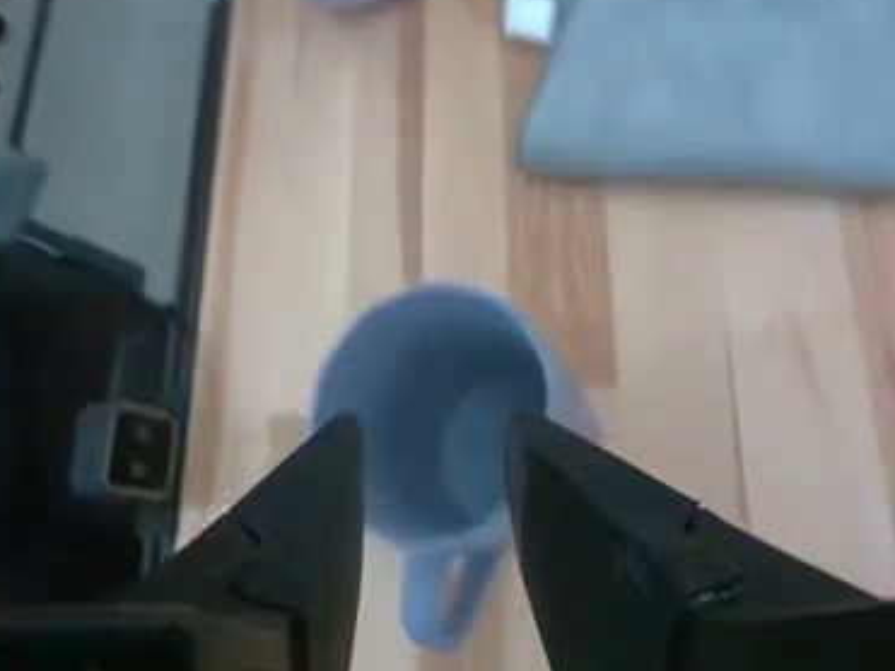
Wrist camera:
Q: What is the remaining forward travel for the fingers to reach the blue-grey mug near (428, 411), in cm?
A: About 20.0 centimeters.
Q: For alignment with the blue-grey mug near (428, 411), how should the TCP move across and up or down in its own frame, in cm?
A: Right 1.8 centimeters and down 10.2 centimeters.
